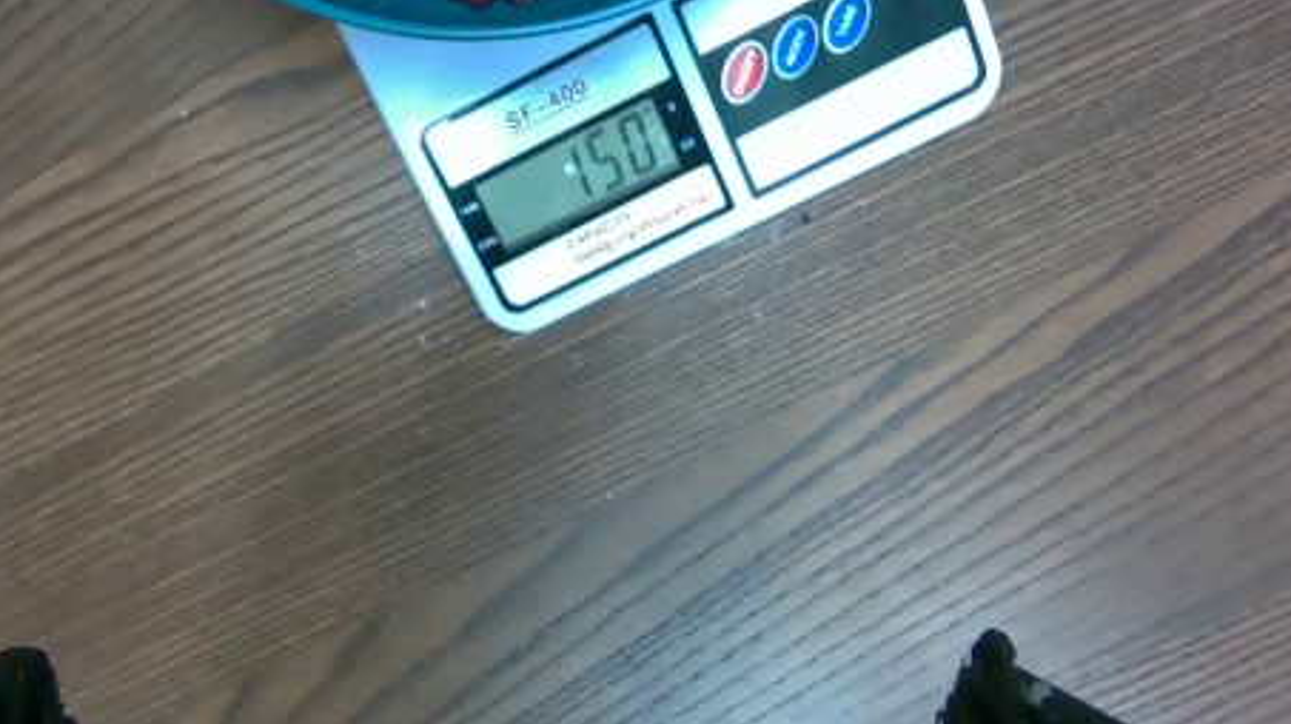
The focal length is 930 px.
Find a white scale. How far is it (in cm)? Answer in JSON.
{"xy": [608, 141], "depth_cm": 24.7}
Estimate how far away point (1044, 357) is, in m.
0.272
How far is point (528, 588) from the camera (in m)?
0.290
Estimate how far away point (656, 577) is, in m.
0.288
